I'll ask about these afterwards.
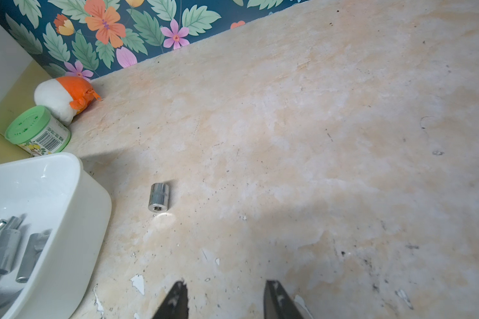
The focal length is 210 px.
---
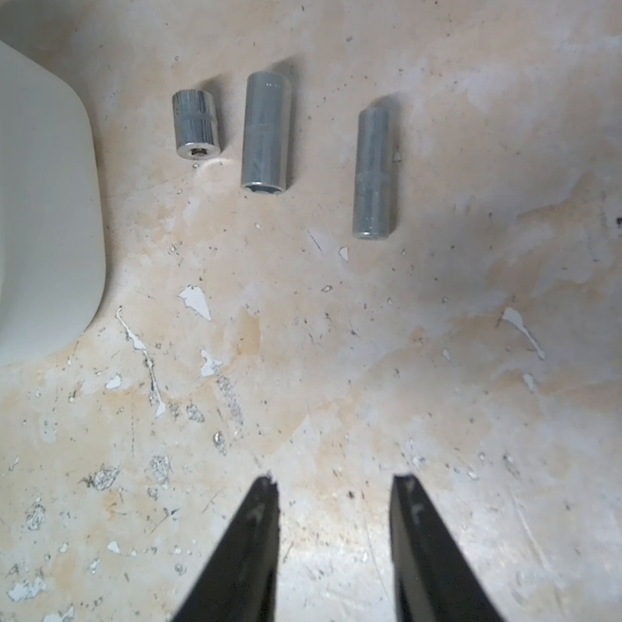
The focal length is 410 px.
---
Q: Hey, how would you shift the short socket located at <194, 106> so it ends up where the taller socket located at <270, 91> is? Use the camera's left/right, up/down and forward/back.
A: right 3.6 cm, up 0.1 cm, back 1.2 cm
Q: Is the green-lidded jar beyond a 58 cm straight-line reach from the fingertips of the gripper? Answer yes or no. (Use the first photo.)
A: no
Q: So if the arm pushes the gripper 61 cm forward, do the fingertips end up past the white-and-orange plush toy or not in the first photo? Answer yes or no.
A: yes
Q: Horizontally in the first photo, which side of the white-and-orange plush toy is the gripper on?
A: right
